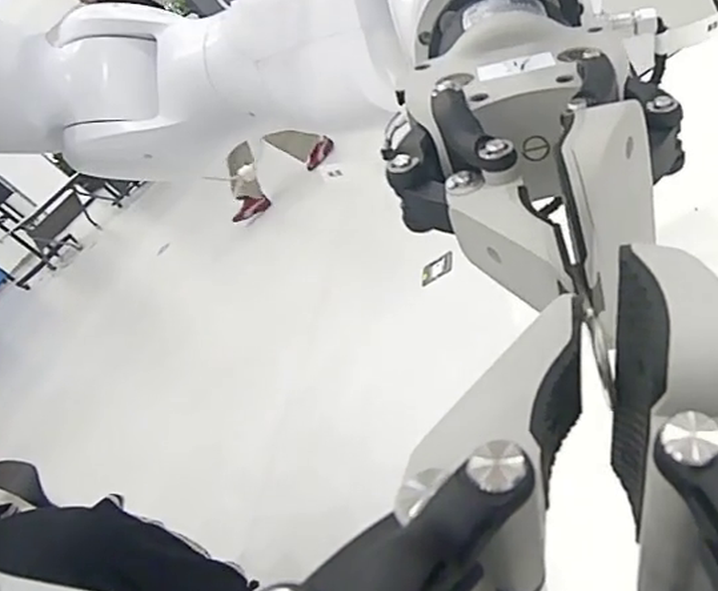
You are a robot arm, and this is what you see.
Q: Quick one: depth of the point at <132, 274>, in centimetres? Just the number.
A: 555.1
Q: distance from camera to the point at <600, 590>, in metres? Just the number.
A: 0.277
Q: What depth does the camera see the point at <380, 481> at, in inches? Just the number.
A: 71.7
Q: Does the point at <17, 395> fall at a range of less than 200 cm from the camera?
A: No.
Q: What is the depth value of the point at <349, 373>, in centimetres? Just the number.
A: 236.2
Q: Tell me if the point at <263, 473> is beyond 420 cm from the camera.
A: No.
